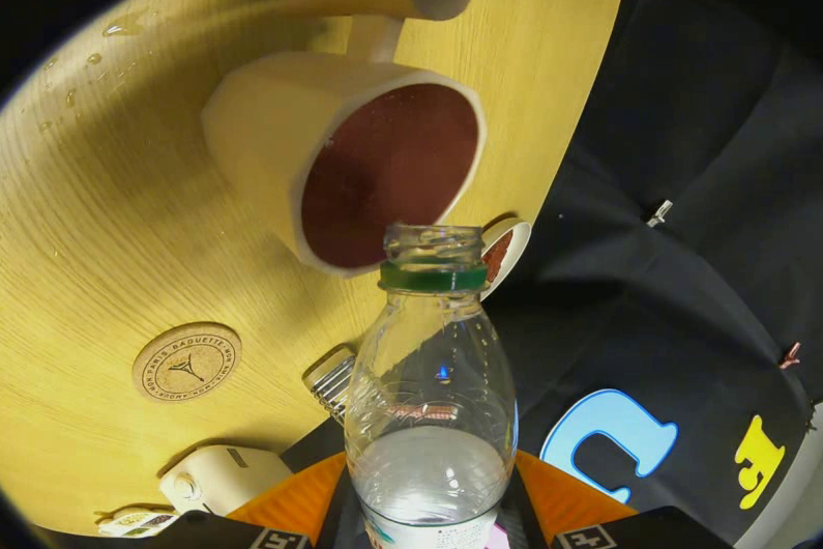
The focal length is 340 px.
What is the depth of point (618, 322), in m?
0.706
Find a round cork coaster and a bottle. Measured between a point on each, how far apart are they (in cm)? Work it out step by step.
Round cork coaster: at (192, 353), depth ≈ 23.0 cm
Bottle: at (431, 408), depth ≈ 9.6 cm
Difference in the image plane ≈ 20.1 cm
Depth difference = 23.0 - 9.6 = 13.4 cm
Total distance = √(difference in the image plane² + depth difference²) = √(20.1² + 13.4²) = 24.2 cm
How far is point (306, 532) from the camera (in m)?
0.075
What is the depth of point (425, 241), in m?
0.095
